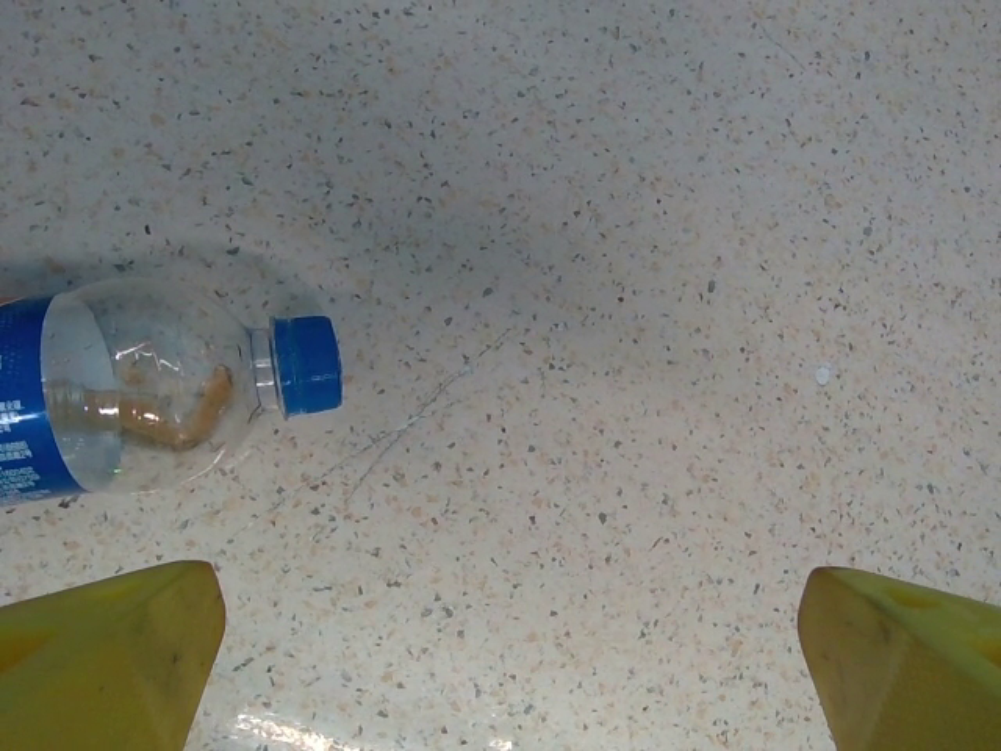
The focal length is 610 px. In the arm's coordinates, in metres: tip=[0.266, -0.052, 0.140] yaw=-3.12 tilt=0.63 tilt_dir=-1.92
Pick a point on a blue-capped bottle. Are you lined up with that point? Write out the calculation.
Blue-capped bottle: at (143, 393)
Where the gripper would land if it went straight down: (417, 507)
Gap right in the picture ≈ -0.078 m
Gap up in the picture ≈ 0.036 m
Picture right, in the arm's axes = (cos(yaw), sin(yaw)) = (cos(-3.12), sin(-3.12)) = (-1.000, -0.022)
Picture up, in the arm's axes = (-sin(yaw), cos(yaw)) = (0.022, -1.000)
Move = gap right · picture right + gap up · picture up = -0.078 · (-1.000, -0.022) + 0.036 · (0.022, -1.000) = (0.079, -0.034) m
New position = tip + move = (0.266, -0.052) + (0.079, -0.034) = (0.345, -0.086) m
Length of the move = √(0.079² + (-0.034)²) = 0.086 m
Lined up (within 0.02 m)? 0.086 ≥ 0.02, so no
